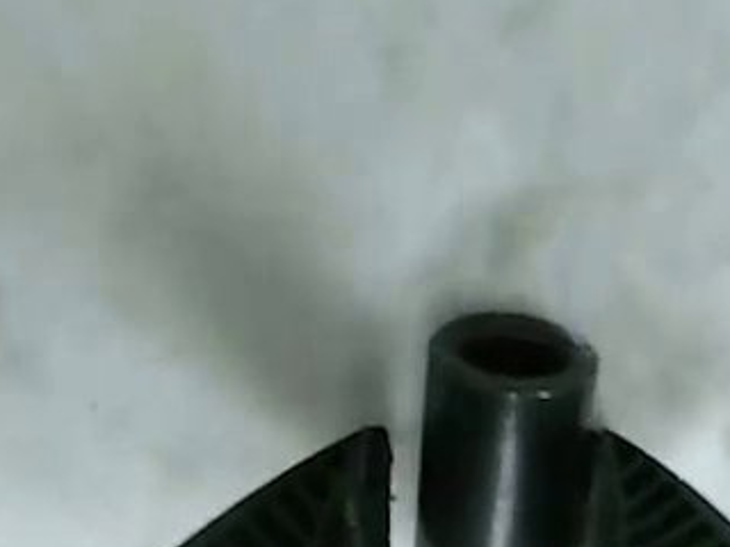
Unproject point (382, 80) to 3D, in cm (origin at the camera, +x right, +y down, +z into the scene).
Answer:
(0.2, -1.9, 10.3)

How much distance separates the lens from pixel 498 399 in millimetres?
103

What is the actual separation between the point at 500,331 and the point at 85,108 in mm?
49

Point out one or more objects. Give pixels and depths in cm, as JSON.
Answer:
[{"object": "matt black sleeve", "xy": [500, 479], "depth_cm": 10.6}]

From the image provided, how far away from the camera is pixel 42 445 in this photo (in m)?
0.124

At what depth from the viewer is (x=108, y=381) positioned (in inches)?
4.71

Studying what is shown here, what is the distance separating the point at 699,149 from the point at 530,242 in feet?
0.063

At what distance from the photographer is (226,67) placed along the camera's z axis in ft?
0.344

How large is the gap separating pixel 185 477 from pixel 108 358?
0.67 inches

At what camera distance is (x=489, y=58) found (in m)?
0.101

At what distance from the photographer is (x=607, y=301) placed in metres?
0.108

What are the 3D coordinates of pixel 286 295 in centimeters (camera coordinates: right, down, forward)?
(-0.9, 0.2, 11.3)

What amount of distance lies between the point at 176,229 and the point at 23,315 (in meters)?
0.021

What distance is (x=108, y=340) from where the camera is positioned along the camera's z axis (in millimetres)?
118

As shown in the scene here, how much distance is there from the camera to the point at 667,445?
112 millimetres
